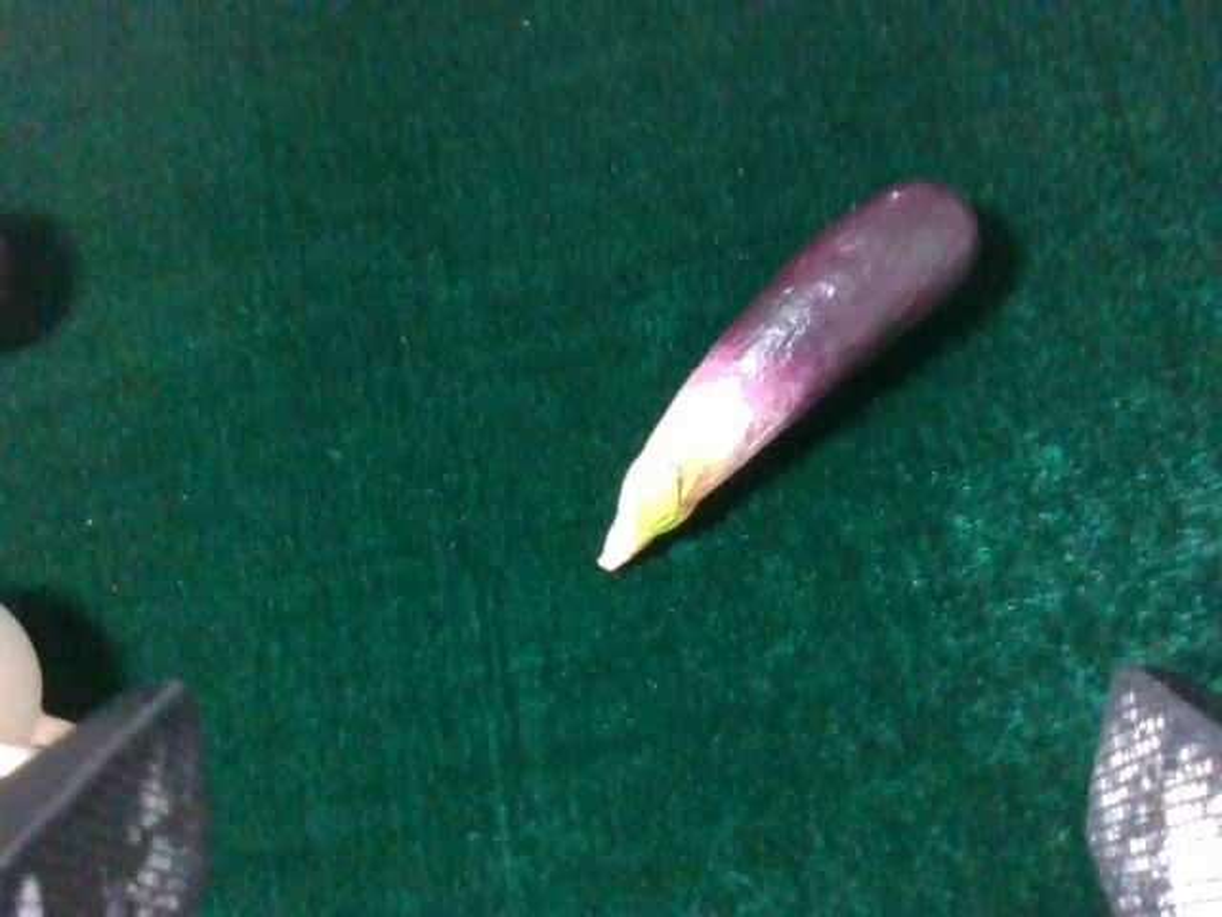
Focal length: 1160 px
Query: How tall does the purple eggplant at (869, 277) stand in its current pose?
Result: 1.7 inches.
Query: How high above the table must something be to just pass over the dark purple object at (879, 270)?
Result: 1.7 inches.
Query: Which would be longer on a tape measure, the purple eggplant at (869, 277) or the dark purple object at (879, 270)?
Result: The purple eggplant.
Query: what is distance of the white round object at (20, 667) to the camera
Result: 16.6 inches.
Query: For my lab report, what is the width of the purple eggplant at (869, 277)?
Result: 1.6 inches.
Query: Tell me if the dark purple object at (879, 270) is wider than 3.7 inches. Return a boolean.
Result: False
